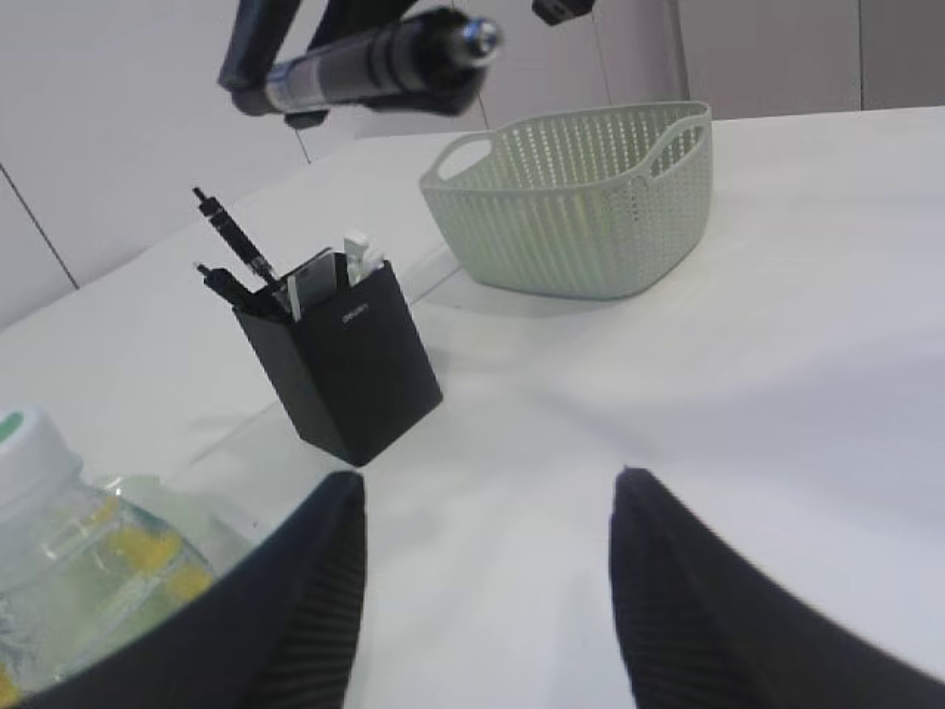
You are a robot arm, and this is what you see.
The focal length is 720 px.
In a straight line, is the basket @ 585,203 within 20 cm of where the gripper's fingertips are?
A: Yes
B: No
B: No
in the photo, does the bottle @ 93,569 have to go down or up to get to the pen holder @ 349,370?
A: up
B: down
A: up
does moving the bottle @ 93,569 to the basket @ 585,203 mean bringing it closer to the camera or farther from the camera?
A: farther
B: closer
A: farther
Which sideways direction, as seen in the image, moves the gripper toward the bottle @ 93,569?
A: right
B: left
B: left
